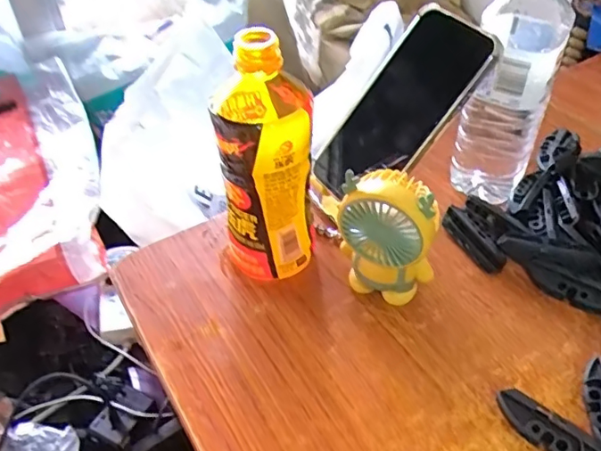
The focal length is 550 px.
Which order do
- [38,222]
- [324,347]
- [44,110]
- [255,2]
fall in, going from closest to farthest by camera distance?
[324,347]
[38,222]
[44,110]
[255,2]

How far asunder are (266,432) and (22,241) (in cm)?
55.7

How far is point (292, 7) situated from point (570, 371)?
1.530 m

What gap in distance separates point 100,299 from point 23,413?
0.192 m

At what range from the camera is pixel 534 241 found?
0.443 meters

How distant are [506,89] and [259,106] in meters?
0.199

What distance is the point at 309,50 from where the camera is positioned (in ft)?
5.723

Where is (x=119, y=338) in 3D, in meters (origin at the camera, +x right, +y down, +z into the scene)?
(-0.257, 0.160, 0.782)

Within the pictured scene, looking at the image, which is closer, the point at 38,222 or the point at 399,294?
the point at 399,294

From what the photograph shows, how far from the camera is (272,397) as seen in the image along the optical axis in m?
0.382

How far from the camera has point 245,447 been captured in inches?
14.05

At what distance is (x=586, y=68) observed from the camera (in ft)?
2.277

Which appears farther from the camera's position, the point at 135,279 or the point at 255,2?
the point at 255,2

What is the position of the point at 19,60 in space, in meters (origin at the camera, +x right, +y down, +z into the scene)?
(-0.496, -0.292, 0.973)

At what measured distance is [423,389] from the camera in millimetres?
378

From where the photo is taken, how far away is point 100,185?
0.810 meters

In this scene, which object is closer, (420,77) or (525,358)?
(525,358)

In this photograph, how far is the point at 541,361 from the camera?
1.278 ft

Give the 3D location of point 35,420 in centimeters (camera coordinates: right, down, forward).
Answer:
(-33.6, 24.7, 69.9)

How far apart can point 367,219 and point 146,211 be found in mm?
545

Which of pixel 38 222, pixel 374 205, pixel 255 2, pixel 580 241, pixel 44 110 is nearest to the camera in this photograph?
pixel 374 205

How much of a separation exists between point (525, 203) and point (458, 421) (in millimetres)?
212

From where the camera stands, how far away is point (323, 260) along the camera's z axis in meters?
0.463
